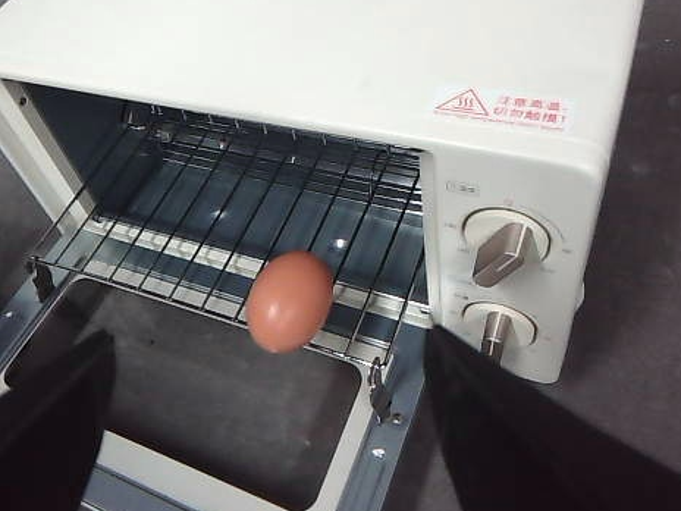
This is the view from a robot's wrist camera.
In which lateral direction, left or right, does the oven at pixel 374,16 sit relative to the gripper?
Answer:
right
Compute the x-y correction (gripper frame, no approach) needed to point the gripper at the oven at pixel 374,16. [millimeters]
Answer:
53 right, 33 up
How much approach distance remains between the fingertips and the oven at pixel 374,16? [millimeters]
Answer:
239
